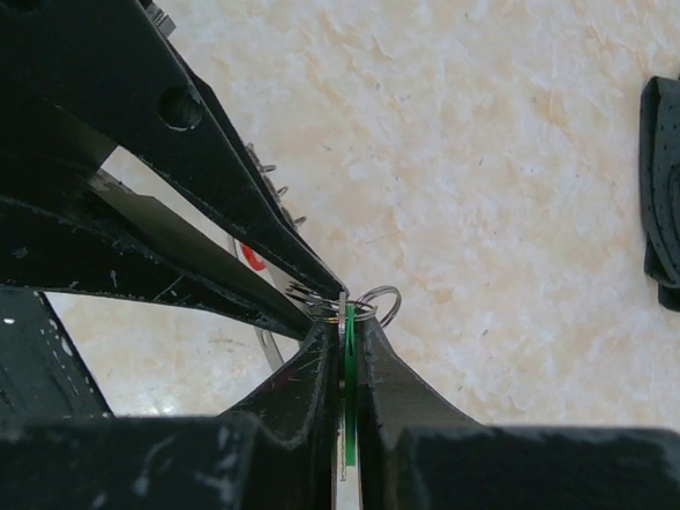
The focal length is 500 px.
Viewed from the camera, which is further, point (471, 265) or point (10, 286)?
point (471, 265)

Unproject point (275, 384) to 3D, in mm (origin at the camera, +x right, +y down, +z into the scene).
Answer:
(-11, 23, 89)

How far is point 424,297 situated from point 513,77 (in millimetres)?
219

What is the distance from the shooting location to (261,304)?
13.2 cm

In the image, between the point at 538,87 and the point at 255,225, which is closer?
the point at 255,225

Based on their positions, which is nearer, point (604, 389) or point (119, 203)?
point (119, 203)

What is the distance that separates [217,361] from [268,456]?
14.77 inches

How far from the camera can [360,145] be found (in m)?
0.414

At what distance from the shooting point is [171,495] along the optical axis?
0.031 metres

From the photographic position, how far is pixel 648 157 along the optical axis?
19.52 inches

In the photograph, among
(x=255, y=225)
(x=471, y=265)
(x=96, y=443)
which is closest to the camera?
(x=96, y=443)

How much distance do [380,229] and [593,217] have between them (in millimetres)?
232

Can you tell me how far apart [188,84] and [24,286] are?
47mm

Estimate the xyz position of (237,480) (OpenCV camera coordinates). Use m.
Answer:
(-0.006, 0.014, 0.032)

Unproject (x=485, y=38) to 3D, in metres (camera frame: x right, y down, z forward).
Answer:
(0.132, -0.196, 0.442)

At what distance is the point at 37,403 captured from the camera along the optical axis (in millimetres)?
355

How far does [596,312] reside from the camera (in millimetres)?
498

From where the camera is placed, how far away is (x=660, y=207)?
501 mm

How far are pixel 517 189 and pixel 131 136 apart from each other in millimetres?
428

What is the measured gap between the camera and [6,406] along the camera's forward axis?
0.348 meters

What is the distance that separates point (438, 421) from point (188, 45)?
0.370 meters

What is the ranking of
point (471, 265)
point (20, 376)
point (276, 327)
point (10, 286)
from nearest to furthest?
point (10, 286) → point (276, 327) → point (20, 376) → point (471, 265)

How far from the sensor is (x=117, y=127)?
0.279 ft
